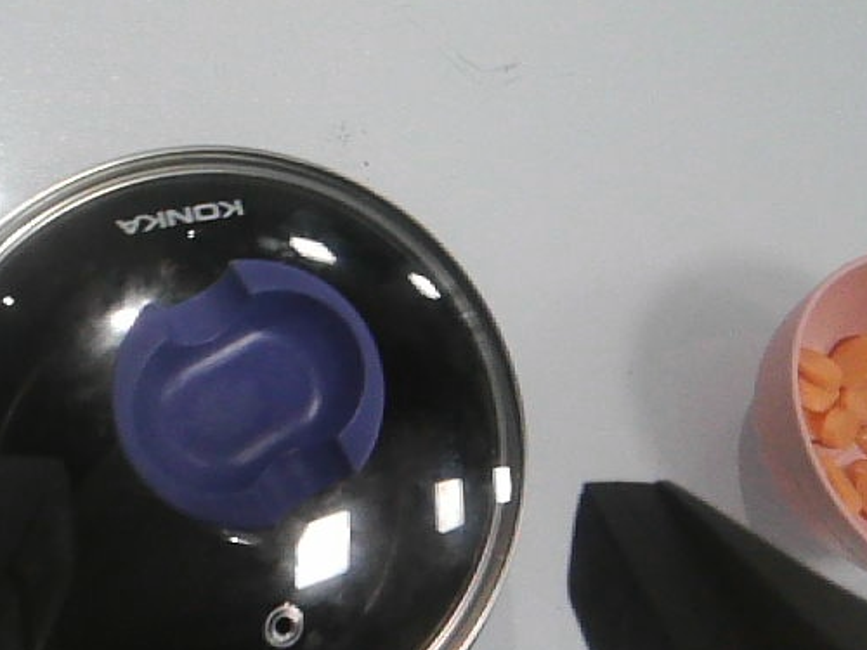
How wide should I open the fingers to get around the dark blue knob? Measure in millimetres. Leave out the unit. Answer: 60
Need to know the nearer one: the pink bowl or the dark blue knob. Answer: dark blue knob
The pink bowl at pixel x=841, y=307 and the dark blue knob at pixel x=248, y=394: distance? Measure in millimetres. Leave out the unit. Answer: 276
